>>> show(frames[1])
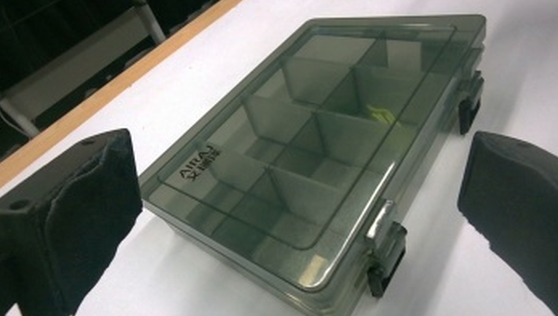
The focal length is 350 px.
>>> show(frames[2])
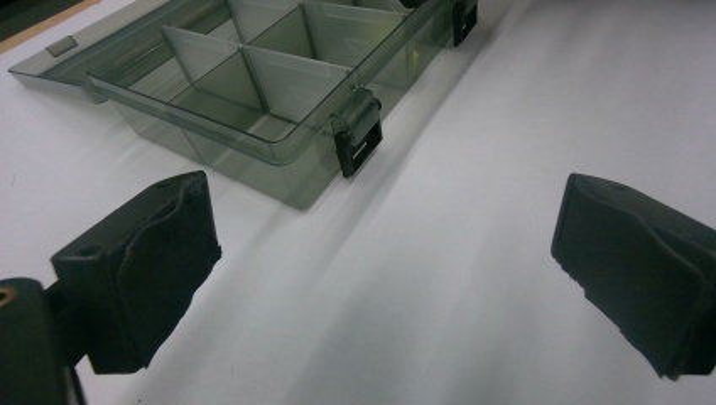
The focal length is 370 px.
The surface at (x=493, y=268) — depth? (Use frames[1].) 0.160 m
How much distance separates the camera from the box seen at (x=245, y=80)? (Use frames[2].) 0.183 m
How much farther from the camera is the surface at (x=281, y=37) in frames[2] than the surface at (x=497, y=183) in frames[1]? 0.113 m
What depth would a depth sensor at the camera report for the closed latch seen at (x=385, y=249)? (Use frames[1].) 0.149 m
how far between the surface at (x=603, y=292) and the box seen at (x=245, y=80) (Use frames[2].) 0.172 m
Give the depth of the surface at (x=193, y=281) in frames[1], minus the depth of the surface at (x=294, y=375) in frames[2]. 0.081 m
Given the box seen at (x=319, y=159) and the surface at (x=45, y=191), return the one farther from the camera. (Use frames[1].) The box seen at (x=319, y=159)
